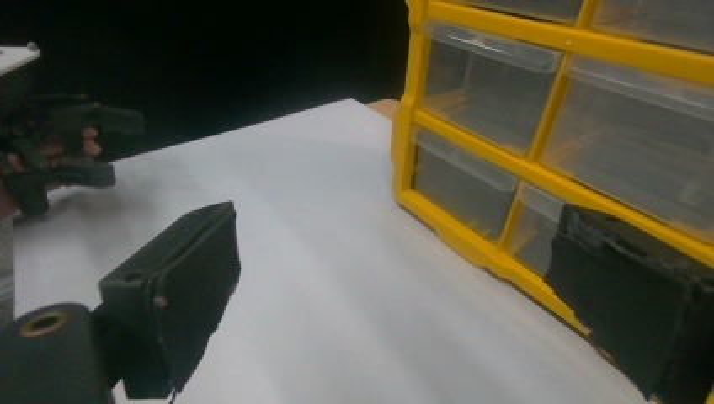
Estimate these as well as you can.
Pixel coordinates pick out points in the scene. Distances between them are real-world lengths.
How far is point [226, 100] to point [106, 197]? Tell me briefly. Approximately 22.6 cm.
What is the distance between the camera and point [698, 270]? Tell me briefly. 6.2 cm from the camera.
Point [396, 295] and point [106, 197]: which is further from the camera? Tell me briefly. Point [106, 197], it's more distant.
How far away does point [455, 34] sit from the point where this was shot? Tell me briefly. 28.5 cm or so.
Camera-wise, point [226, 100] or point [430, 229], which is closer? Tell me briefly. The closer one is point [430, 229].
Compute the depth of point [307, 352] in camera coordinates. Tell me briefly. About 28.4 cm.
How far is point [698, 270] away from point [430, 229]? Tell me briefly. About 33.6 cm.
